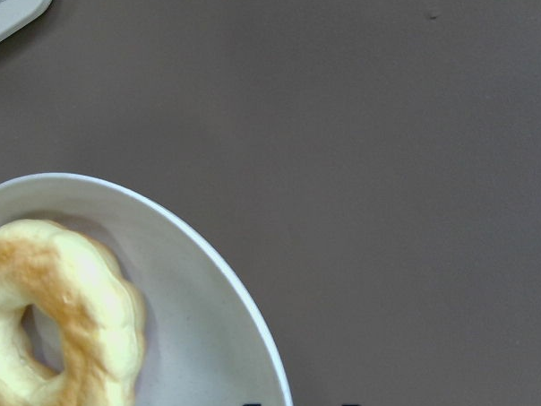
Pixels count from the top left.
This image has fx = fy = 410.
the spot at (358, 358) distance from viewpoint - 25.5 cm
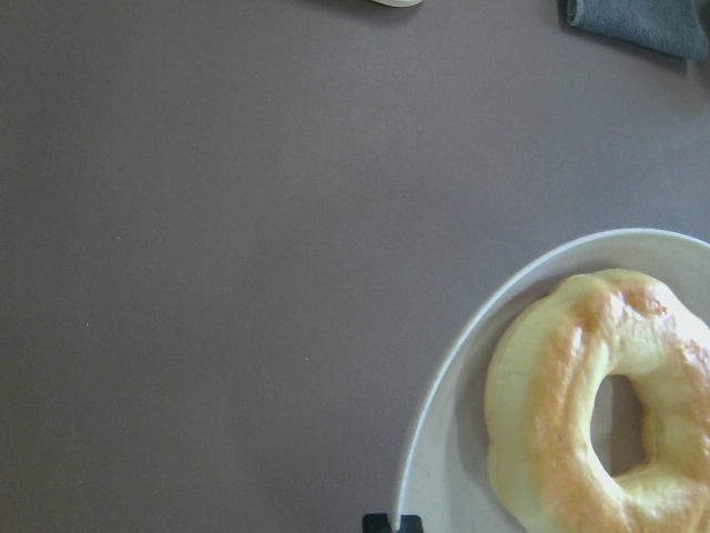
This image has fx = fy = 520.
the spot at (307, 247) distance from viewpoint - 27.9 cm
